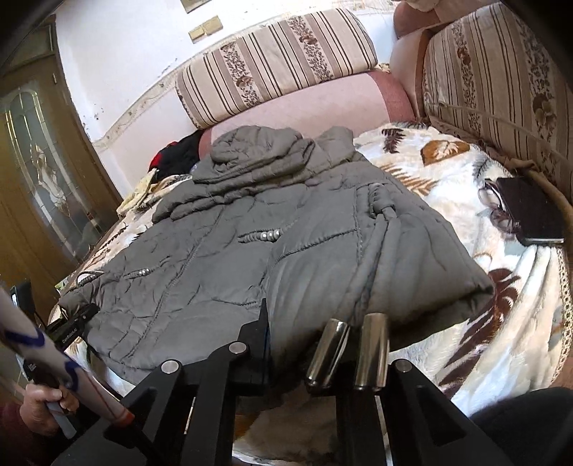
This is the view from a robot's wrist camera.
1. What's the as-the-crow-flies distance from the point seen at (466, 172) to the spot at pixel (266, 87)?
68.6 centimeters.
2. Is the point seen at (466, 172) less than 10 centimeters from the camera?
No.
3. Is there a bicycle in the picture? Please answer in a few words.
No, there is not.
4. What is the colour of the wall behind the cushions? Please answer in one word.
White
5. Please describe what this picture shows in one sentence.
A grey hooded jacket is spread out on a leaf-patterned cover with cushions behind it, while a gripper is visible at the lower edge of the picture.
